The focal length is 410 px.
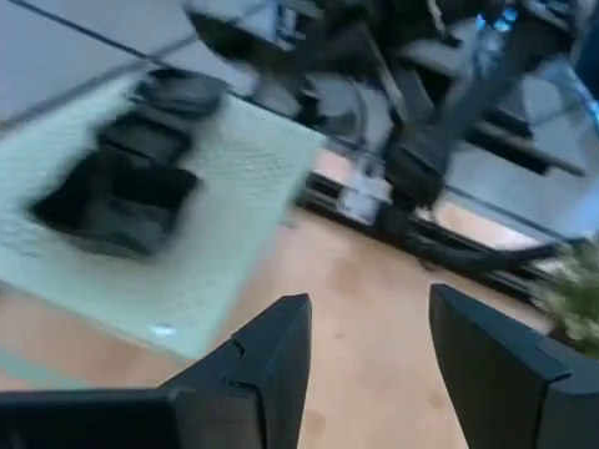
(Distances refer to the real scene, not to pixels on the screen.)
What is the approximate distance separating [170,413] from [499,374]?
0.057m

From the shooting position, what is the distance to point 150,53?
265.3 cm

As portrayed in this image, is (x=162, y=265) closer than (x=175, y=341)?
No

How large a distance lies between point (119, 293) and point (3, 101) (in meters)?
2.162

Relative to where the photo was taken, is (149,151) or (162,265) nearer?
(162,265)

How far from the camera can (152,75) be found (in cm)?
42.7

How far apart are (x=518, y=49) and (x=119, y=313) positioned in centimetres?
54.3

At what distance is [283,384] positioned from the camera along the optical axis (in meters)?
0.073

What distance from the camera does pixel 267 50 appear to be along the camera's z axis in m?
0.330

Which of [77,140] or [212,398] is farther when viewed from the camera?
[77,140]

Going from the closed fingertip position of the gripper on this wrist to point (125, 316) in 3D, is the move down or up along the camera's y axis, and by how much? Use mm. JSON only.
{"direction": "down", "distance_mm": 37}

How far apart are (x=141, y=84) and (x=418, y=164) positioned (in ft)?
1.114

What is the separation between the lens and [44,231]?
29.1 cm

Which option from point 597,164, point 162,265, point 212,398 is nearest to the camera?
point 212,398

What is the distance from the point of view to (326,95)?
5.961 ft

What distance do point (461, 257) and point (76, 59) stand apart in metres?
2.527

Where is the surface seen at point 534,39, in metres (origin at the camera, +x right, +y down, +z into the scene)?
(0.300, -0.236, 0.492)

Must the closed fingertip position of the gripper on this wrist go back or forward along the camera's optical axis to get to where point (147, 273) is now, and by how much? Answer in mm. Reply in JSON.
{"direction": "forward", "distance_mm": 178}

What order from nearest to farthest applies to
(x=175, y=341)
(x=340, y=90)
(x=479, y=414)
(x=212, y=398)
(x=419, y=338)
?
(x=212, y=398) < (x=479, y=414) < (x=175, y=341) < (x=419, y=338) < (x=340, y=90)

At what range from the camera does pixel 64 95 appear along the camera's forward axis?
2092 millimetres

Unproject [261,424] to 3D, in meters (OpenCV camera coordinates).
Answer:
(-0.006, 0.030, 0.061)

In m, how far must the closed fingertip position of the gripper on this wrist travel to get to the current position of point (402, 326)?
0.422

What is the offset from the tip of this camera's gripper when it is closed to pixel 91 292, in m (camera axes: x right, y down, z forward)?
(-0.150, 0.023, 0.158)

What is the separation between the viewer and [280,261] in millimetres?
528

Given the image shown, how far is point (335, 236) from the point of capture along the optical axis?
0.588 meters

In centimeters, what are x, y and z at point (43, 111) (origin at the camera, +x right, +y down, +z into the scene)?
(-119.0, -52.5, 196.3)

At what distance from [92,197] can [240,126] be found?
0.191 m
